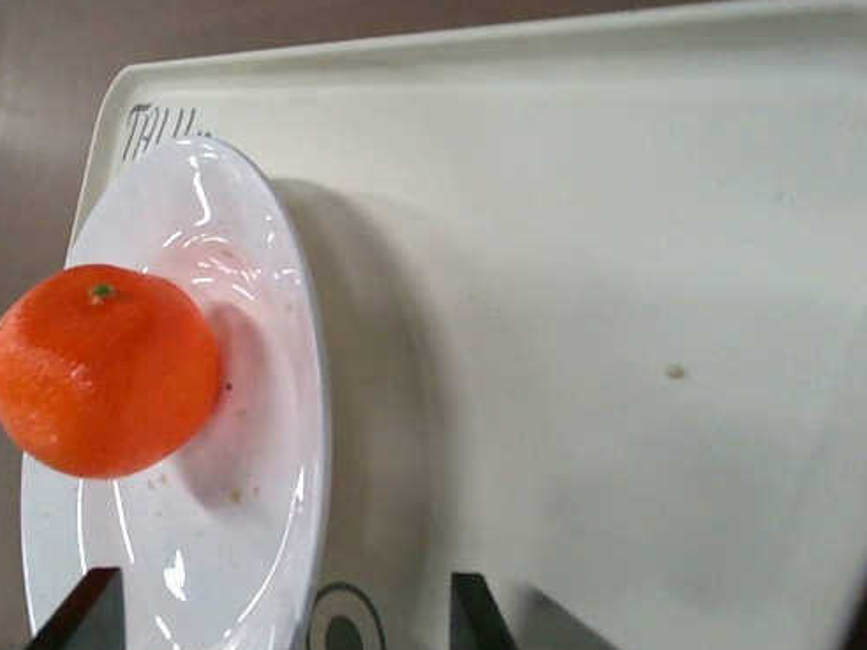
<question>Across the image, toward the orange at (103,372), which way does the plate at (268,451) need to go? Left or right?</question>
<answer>left</answer>
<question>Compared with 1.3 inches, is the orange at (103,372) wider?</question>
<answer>yes</answer>
